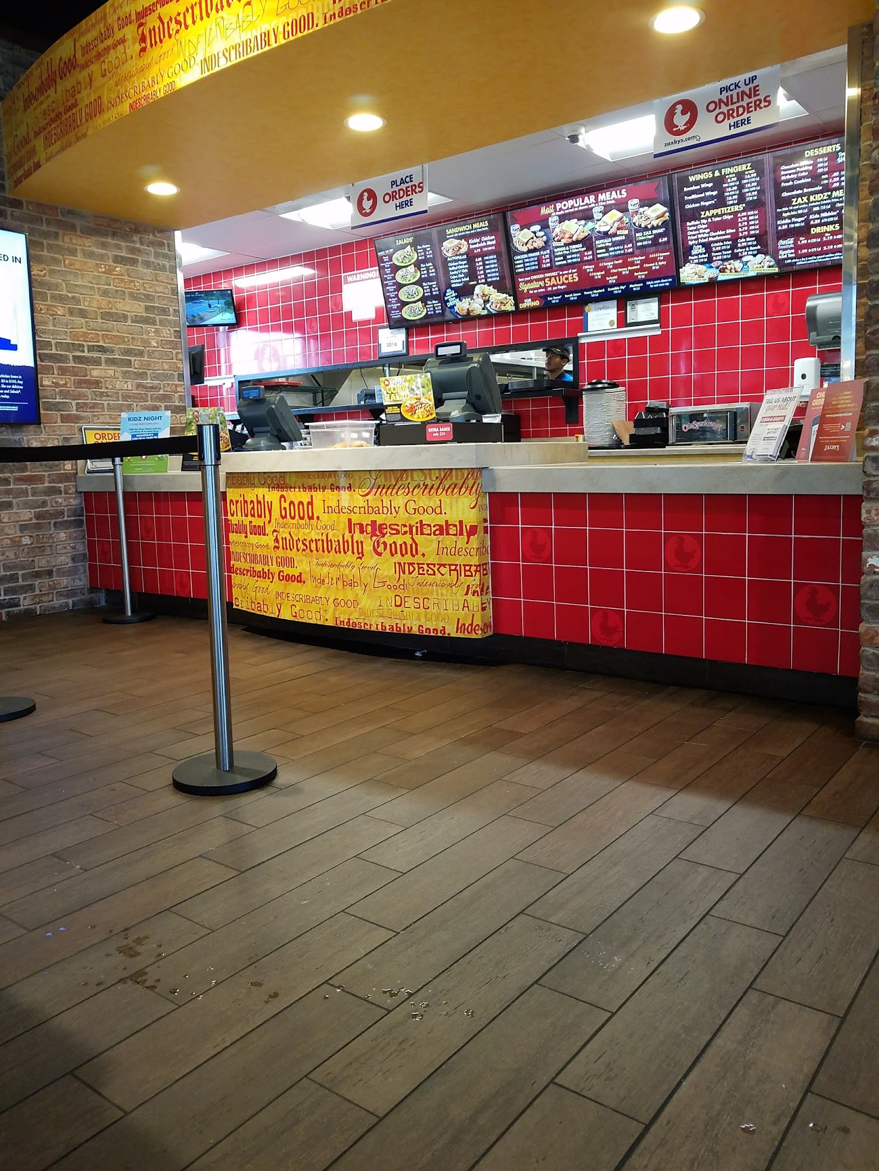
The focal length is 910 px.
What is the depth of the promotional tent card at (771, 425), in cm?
351.4
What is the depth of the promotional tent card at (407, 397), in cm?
447.7
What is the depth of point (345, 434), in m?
5.035
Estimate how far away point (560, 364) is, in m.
7.180
